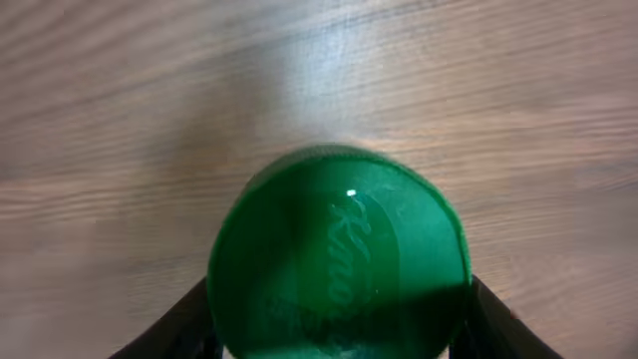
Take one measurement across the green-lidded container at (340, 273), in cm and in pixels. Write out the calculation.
True size ≈ 5.9 cm
Edges: (212, 252), (466, 250)
Size in pixels = √((466 − 212)² + (252 − 250)²) = 254 px
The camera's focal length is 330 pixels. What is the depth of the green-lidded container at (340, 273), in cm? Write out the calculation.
Depth = focal length × true size ÷ size in pixels = 330 × 5.9 ÷ 254 = 7.7 cm
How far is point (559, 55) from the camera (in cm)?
24.8
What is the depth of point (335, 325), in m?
0.074
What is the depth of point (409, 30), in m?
0.229
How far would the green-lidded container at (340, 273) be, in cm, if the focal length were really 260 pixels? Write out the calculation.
Depth = focal length × true size ÷ size in pixels = 260 × 5.9 ÷ 254 = 6.0 cm
